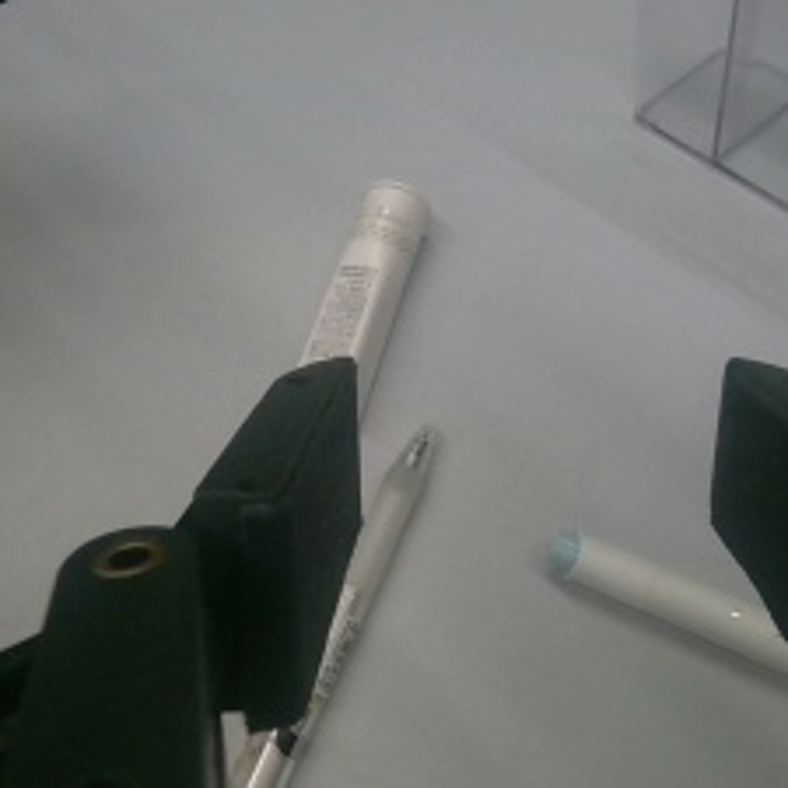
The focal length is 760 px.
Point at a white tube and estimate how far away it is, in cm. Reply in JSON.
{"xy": [362, 295], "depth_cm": 24.7}
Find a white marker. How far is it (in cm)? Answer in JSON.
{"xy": [688, 604], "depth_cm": 19.3}
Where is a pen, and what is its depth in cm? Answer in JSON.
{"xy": [401, 492], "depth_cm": 22.7}
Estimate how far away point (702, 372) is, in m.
0.238
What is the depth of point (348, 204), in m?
0.302
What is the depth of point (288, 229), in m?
0.299
